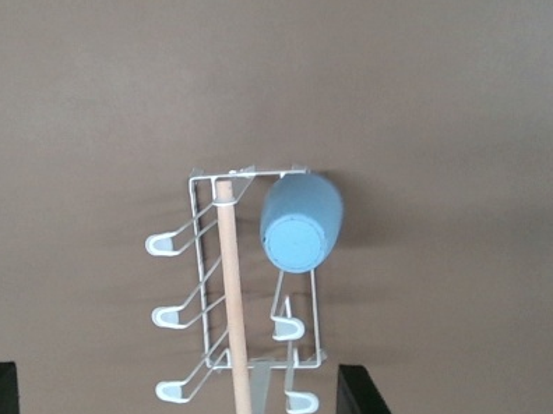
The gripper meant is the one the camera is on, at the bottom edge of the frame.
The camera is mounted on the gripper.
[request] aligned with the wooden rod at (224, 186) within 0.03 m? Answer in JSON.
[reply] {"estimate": false}
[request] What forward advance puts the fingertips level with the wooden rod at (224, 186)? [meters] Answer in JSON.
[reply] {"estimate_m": 0.279}
